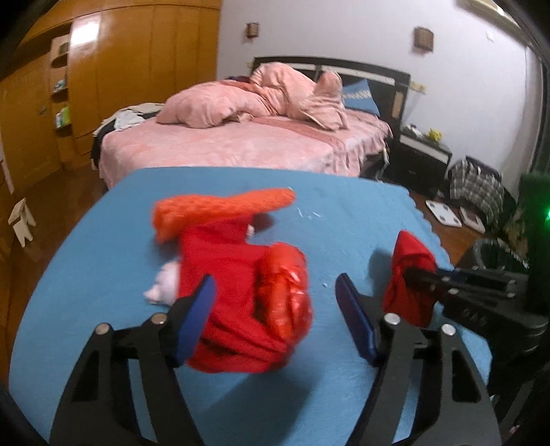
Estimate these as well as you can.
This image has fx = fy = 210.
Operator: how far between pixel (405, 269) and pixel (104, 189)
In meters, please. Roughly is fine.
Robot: 2.08
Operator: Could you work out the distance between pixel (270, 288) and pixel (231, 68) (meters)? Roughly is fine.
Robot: 3.52
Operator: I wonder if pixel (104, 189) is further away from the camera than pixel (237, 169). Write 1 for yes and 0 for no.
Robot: 1
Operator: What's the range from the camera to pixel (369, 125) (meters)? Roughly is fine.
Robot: 1.38
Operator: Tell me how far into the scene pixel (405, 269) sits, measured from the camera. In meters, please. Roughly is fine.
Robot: 0.17
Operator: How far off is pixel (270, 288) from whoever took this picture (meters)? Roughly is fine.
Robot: 0.14
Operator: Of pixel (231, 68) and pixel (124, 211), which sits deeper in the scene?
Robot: pixel (231, 68)
